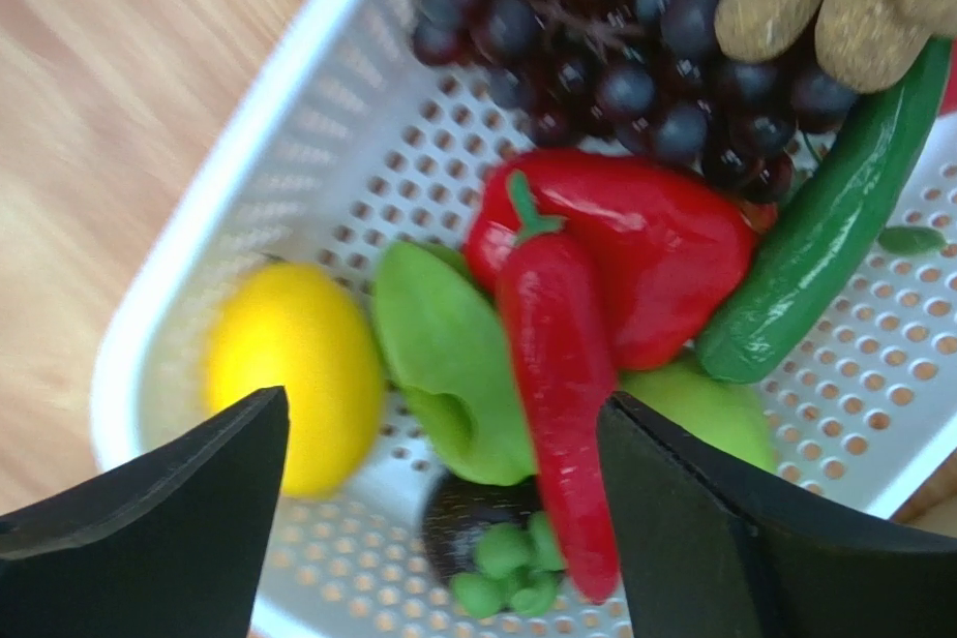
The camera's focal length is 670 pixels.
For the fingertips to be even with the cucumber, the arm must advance 71mm.
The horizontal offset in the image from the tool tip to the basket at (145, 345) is 86mm left.
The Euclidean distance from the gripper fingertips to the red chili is 63mm.
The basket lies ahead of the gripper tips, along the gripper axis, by 38mm.
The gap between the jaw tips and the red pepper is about 103mm.
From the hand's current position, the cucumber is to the right.
